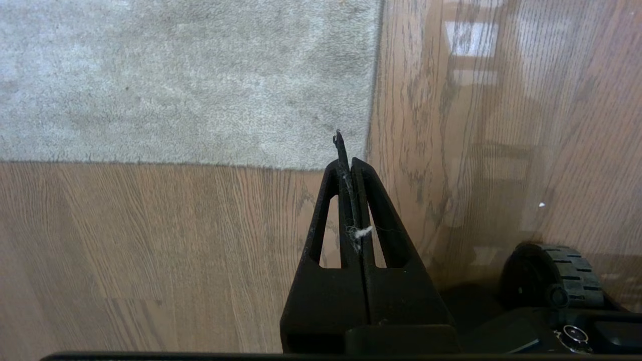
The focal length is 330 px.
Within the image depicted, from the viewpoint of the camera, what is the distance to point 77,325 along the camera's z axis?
67.6cm

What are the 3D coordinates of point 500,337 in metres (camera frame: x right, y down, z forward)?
(0.201, 0.169, 0.359)

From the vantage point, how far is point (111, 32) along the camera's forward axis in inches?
16.53

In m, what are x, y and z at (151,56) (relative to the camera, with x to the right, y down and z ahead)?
(-0.226, -0.174, 0.430)

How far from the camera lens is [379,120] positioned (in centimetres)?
46.4

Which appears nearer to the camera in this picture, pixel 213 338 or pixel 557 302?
pixel 557 302

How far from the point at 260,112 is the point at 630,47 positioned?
0.488m

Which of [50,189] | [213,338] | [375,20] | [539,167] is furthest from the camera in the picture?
[213,338]

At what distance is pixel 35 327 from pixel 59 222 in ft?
0.981

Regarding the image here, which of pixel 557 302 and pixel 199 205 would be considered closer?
pixel 557 302

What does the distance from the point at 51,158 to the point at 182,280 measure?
29.3cm

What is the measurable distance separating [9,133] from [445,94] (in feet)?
2.143

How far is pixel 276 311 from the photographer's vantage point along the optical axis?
621 mm

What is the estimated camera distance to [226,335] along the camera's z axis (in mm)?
656

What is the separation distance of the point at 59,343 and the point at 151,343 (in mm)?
211

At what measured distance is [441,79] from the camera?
1.434 feet

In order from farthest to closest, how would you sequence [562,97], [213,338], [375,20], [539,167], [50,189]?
1. [213,338]
2. [50,189]
3. [539,167]
4. [562,97]
5. [375,20]

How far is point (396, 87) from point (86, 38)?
0.421 metres

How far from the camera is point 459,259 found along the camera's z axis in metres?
0.559

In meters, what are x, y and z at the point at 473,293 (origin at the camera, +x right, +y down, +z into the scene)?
(0.259, 0.181, 0.547)

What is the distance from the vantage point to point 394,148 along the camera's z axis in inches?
18.95

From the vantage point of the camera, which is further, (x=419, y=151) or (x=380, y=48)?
(x=419, y=151)

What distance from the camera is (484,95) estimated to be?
0.443m
